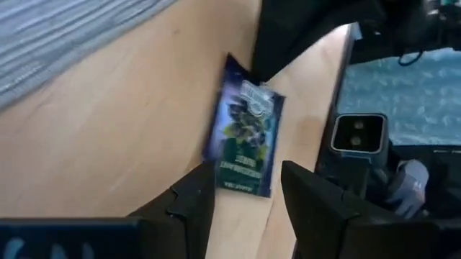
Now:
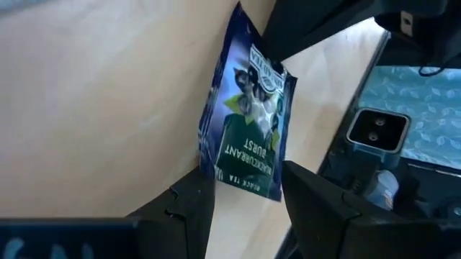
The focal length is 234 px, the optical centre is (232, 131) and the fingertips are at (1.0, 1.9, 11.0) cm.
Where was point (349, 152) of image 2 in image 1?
[338, 160]
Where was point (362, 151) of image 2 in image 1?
[350, 157]
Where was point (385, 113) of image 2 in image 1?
[361, 115]
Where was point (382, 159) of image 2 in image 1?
[369, 160]
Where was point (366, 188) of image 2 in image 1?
[361, 189]
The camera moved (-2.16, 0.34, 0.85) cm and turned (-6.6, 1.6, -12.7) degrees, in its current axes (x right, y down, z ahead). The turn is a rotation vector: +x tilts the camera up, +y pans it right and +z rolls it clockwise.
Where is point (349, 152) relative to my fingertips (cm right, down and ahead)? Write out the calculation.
Same point in image 1: (338, 160)
Lens distortion: small
Without the rotation = (338, 160) rotated by (6.6, -1.6, 12.7) degrees = (323, 154)
Parallax in x = 323 − 349 = -26 px
Pixels from centre = 323 − 232 = 91 px
Depth = (focal length × move right − pixels from centre × move ahead) ÷ parallax = (234 × (-2.16) − 91 × 0.85) ÷ (-26) = (-505.44 − 77.35) ÷ (-26) = -582.79 ÷ (-26) = 22.4 cm
Right of the camera = (x − centre x) × depth ÷ focal length = (349 − 232) × 22.4 ÷ 234 = 11.2 cm
Down from the camera = (y − centre y) × depth ÷ focal length = (152 − 131) × 22.4 ÷ 234 = 2.0 cm
From the fingertips = (right, down, depth) − fingertips = (11.2, 2.0, 22.4) − (1.0, 1.9, 11.0) = (10.2, 0.1, 11.4) cm
Is that point where the fingertips would close? no
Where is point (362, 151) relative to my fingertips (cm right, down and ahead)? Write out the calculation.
Same point in image 1: (350, 157)
Lens distortion: small
Without the rotation = (350, 157) rotated by (6.6, -1.6, 12.7) degrees = (335, 154)
Parallax in x = 335 − 362 = -27 px
Pixels from centre = 335 − 232 = 103 px
Depth = (focal length × move right − pixels from centre × move ahead) ÷ parallax = (234 × (-2.16) − 103 × 0.85) ÷ (-27) = (-505.44 − 87.55) ÷ (-27) = -592.99 ÷ (-27) = 22.0 cm
Right of the camera = (x − centre x) × depth ÷ focal length = (362 − 232) × 22.0 ÷ 234 = 12.2 cm
Down from the camera = (y − centre y) × depth ÷ focal length = (151 − 131) × 22.0 ÷ 234 = 1.9 cm
From the fingertips = (right, down, depth) − fingertips = (12.2, 1.9, 22.0) − (1.0, 1.9, 11.0) = (11.2, 0.0, 11.0) cm
Is that point where the fingertips would close? no
